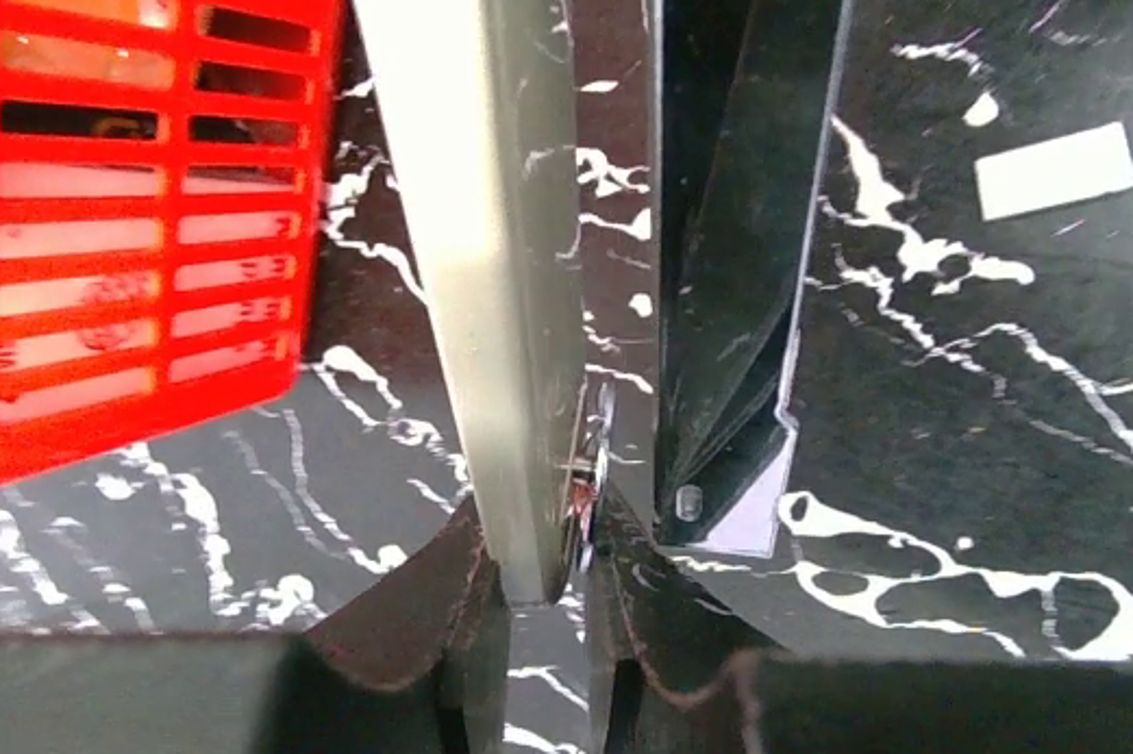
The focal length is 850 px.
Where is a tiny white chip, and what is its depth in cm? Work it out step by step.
Pixel: (1079, 166)
Opposite edges: (1045, 143), (1062, 206)
Span in the image = √((1062 − 1045)² + (206 − 143)²) = 65 px
Actual span ≈ 1.3 cm
Distance = focal length × actual span ÷ span in the image = 850 × 1.3 ÷ 65 = 17.0 cm
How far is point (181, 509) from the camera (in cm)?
38.1
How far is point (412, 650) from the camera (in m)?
0.07
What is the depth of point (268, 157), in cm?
25.9
